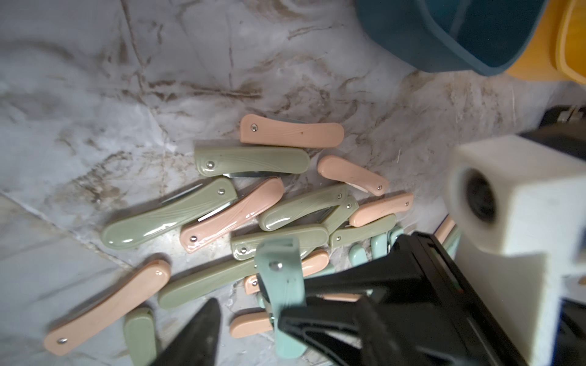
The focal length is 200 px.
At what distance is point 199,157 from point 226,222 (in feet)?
0.183

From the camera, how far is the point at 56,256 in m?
0.146

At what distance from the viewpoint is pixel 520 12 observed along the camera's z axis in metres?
0.183

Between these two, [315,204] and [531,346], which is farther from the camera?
[315,204]

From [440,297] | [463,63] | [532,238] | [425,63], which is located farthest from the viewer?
[425,63]

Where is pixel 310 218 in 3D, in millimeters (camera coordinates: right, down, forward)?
(23, 29, 221)

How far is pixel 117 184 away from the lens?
14.7 centimetres

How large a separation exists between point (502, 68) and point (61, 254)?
14.74 inches

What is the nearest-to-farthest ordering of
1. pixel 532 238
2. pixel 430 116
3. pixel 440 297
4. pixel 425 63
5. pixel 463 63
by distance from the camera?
pixel 532 238 < pixel 440 297 < pixel 463 63 < pixel 425 63 < pixel 430 116

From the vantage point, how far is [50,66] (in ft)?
0.386

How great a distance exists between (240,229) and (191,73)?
125 millimetres

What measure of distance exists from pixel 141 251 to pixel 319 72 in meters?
0.206

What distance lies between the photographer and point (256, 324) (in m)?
0.227

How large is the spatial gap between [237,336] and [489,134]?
43.4 cm

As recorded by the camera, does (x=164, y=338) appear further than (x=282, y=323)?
Yes

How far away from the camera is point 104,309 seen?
0.161m

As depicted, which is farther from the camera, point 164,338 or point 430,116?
point 430,116

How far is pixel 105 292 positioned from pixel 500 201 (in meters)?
0.251

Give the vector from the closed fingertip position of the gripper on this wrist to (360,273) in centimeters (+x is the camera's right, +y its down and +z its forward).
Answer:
(4.1, -0.5, 2.4)

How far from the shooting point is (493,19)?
198mm

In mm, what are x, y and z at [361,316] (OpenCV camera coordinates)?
(31, 51, 88)

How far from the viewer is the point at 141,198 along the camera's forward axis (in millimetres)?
156

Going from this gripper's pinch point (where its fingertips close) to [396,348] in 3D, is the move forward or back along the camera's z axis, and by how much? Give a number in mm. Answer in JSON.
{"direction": "back", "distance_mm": 32}

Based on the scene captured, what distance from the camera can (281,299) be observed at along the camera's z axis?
0.106 meters

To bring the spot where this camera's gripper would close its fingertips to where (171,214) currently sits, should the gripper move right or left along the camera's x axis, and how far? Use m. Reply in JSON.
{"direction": "left", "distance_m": 0.091}

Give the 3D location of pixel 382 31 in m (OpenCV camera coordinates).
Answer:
(0.074, -0.118, 0.164)

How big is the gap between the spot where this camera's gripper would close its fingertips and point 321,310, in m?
0.020
